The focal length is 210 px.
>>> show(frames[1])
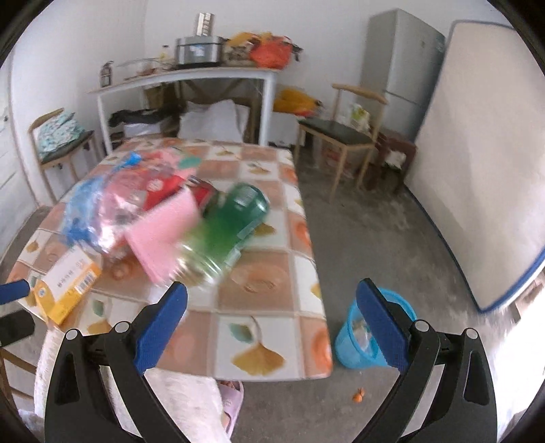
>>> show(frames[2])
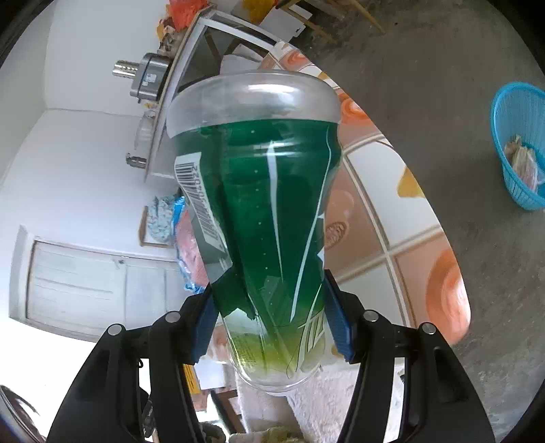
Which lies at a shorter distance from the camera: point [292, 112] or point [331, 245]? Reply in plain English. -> Point [292, 112] is the nearer one.
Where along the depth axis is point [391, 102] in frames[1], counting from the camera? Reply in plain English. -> It's about 4.5 ft away.
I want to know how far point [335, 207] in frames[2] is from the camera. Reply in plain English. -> Point [335, 207] in frames[2] sits about 0.6 ft away.
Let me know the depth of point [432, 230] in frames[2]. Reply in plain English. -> About 0.4 ft from the camera.
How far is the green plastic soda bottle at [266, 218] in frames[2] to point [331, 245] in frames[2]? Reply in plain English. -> Around 0.4 ft.
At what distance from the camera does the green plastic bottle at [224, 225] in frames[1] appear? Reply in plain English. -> Close to 0.8 ft.
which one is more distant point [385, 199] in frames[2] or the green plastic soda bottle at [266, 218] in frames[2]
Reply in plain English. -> point [385, 199] in frames[2]
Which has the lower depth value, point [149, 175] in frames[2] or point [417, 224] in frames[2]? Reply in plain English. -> Point [417, 224] in frames[2] is closer to the camera.
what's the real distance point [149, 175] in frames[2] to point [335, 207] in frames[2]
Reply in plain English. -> Estimated: 5.1 ft.
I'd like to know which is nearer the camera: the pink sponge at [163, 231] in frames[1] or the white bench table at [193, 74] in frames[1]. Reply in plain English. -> It looks like the pink sponge is nearer.
